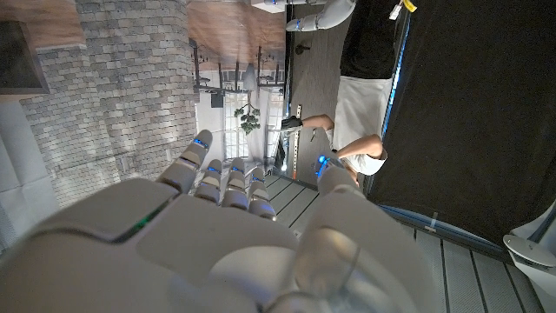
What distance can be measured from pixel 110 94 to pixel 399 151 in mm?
1959

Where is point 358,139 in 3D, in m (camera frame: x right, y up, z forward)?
(0.513, 0.122, 1.174)

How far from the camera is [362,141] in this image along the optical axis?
1158 millimetres

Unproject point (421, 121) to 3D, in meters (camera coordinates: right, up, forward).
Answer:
(1.196, 0.299, 1.562)

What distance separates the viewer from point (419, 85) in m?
1.510

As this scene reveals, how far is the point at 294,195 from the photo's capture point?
2275 mm

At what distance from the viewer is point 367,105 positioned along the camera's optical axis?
3.731 ft

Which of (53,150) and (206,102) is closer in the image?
(53,150)

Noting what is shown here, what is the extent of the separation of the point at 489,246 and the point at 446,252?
0.304m

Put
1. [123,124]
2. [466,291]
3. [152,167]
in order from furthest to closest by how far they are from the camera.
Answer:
1. [466,291]
2. [152,167]
3. [123,124]

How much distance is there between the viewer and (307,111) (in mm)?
2132

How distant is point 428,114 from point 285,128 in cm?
116.1

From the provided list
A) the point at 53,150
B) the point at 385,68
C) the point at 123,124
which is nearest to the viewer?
the point at 53,150

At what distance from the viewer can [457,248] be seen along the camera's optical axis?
1555 millimetres

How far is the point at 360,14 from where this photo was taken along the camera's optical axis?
40.81 inches

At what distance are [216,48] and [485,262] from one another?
2249 mm

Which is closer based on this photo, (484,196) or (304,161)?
(484,196)

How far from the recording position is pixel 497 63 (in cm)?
126.9

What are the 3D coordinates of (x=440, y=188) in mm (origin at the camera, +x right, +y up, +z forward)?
(1388, -209, 1613)

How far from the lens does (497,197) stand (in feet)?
4.700

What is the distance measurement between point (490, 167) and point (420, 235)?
68.9 cm

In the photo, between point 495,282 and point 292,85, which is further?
point 292,85

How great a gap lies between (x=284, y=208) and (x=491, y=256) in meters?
1.684
